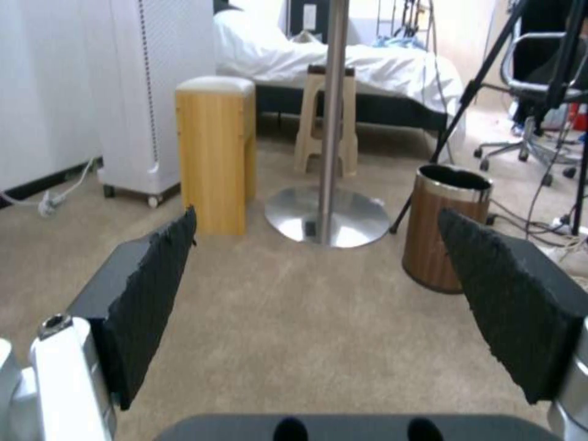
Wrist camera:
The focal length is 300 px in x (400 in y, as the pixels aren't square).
Q: Let me check the distance from pixel (223, 196) to pixel (435, 114).
a: 2.62 meters
b: 1.68 meters
A: b
Q: camera to pixel (414, 105) longer than camera to pixel (373, 180)?
a: No
b: Yes
A: b
Q: What depth does the camera see pixel (223, 196) at?
a: 0.22 meters
b: 0.65 meters
c: 0.38 meters
d: 1.12 meters
A: d
Q: I need to know: is pixel (51, 200) over 2.1 meters from the camera?
a: Yes
b: No
A: b
Q: camera to pixel (435, 114) distance pls
a: 2.10 meters
b: 1.30 meters
A: a
